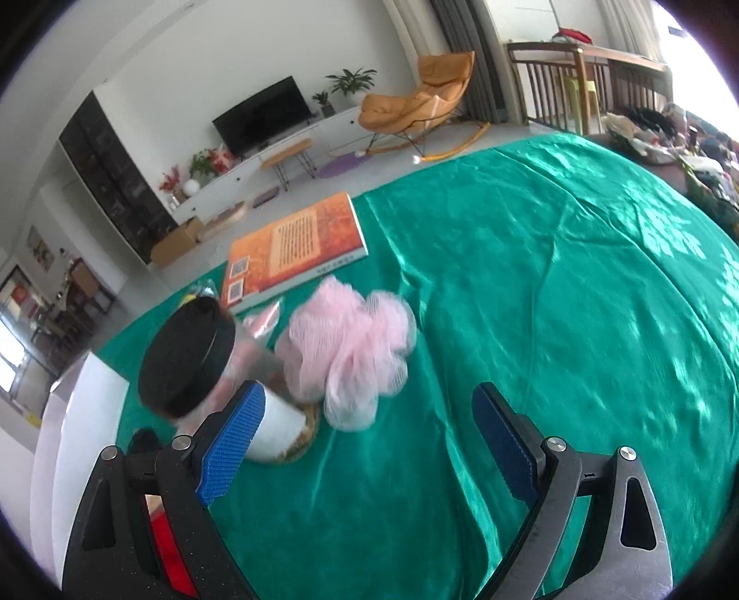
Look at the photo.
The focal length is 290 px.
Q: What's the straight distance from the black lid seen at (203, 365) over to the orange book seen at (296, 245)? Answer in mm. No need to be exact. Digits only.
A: 261
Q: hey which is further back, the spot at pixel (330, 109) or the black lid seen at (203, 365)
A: spot at pixel (330, 109)
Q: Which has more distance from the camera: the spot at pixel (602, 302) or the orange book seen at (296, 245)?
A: orange book seen at (296, 245)
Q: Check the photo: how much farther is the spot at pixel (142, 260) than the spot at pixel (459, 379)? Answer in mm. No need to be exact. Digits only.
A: 2521
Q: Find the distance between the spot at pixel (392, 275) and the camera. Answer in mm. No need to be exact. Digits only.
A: 288
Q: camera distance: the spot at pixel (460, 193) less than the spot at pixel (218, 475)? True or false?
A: false
